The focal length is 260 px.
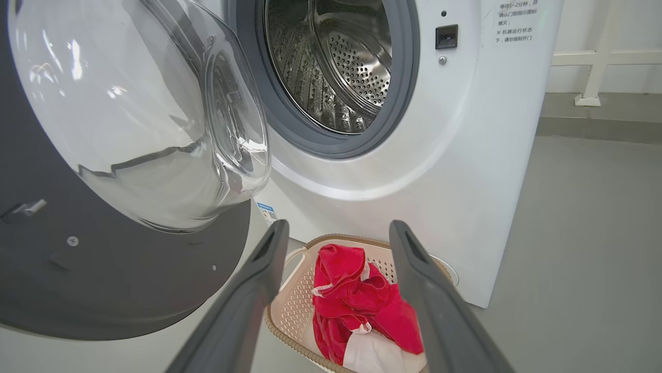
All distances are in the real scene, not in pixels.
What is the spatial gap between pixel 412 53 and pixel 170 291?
14.88 inches

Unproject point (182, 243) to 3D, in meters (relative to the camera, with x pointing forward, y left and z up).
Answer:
(0.288, 0.171, -0.068)

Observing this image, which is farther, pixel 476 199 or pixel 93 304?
pixel 476 199

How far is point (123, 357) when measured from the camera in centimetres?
56.7

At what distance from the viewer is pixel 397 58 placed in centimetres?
30.6

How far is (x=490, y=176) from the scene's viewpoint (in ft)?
1.025

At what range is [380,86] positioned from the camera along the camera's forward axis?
2.265ft

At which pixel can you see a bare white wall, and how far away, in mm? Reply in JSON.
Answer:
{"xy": [595, 26], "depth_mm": 770}

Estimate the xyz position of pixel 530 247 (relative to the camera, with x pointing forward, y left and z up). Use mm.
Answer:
(560, -452, -141)

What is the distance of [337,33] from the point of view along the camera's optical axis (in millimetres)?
648

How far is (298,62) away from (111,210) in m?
0.536

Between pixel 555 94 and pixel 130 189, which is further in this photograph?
pixel 555 94

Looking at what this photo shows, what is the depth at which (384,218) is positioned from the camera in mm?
465

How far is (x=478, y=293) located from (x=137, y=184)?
0.529 meters

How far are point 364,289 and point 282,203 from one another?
30.3cm

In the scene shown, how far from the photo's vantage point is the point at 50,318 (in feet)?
0.527

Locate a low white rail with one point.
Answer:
(630, 56)

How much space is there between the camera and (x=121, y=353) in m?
0.579

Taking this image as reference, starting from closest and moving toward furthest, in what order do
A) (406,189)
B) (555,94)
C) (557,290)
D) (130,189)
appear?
(130,189) → (406,189) → (557,290) → (555,94)
